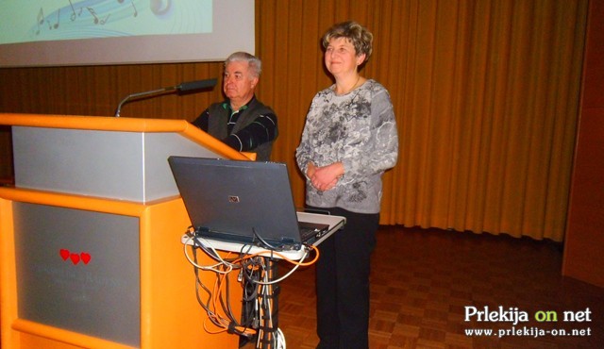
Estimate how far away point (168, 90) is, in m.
1.415
